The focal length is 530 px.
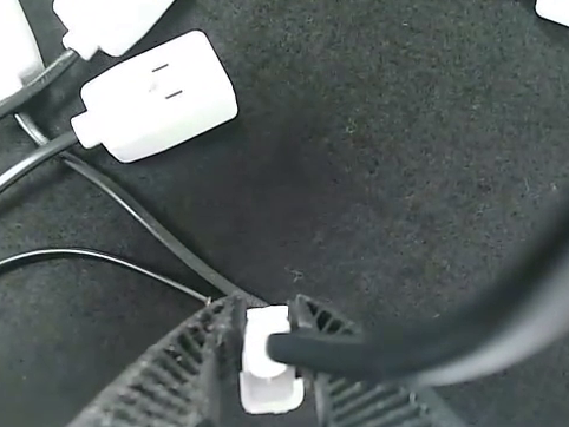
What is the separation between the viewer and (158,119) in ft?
0.61

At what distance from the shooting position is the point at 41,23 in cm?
21.7

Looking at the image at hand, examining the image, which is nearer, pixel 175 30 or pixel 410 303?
pixel 410 303

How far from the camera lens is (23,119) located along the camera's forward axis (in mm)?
204

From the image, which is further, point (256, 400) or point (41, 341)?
point (41, 341)

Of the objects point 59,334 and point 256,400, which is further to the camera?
point 59,334

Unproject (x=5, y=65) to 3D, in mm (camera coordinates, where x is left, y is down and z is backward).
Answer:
(100, -53, -199)

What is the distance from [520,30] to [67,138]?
17.6cm

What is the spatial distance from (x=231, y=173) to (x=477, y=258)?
9.3 centimetres

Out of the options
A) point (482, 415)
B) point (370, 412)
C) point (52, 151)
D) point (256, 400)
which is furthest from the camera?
point (52, 151)

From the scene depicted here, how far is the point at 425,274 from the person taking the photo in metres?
0.19

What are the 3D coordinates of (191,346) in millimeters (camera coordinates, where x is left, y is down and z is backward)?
(18, 26, -106)

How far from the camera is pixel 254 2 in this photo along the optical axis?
0.708 ft

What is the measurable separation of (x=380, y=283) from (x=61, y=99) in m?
0.14

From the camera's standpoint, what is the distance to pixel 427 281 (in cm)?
18.5

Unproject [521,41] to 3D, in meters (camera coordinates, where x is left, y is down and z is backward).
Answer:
(-0.091, -0.066, -0.207)

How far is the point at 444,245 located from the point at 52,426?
146mm

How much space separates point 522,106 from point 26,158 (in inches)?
7.21

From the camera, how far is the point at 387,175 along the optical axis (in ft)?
0.64

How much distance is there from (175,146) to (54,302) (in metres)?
0.07

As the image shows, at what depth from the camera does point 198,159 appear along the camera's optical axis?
0.656 feet

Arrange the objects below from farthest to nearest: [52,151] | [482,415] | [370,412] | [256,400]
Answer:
[52,151], [482,415], [256,400], [370,412]

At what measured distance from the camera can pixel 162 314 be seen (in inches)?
7.34
